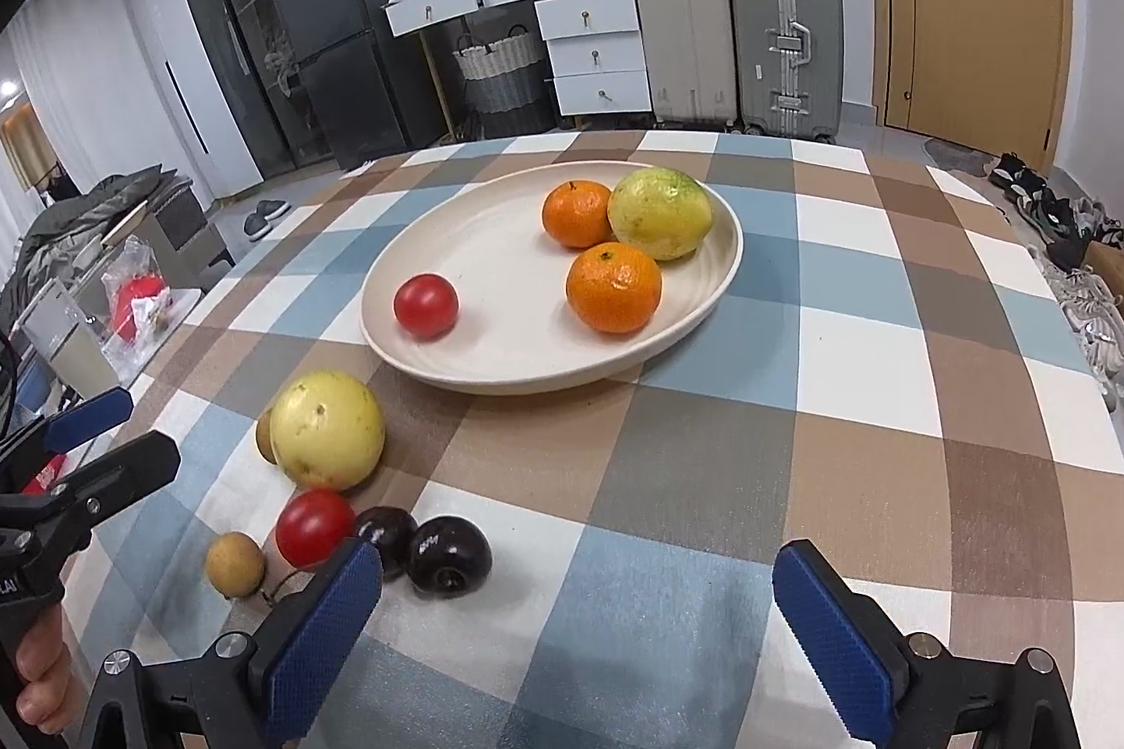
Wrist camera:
Question: Suppose someone mistakenly exchanged the positions of the orange at column 613, row 286 and the small red tomato at column 427, row 303. Would the small red tomato at column 427, row 303 end up on the right or left of the orange at column 613, row 286 from this camera's view?
Answer: right

Question: Reading the image from right to left, which do you come to first, the small red tomato at column 427, row 303 or the orange at column 613, row 286?
Answer: the orange

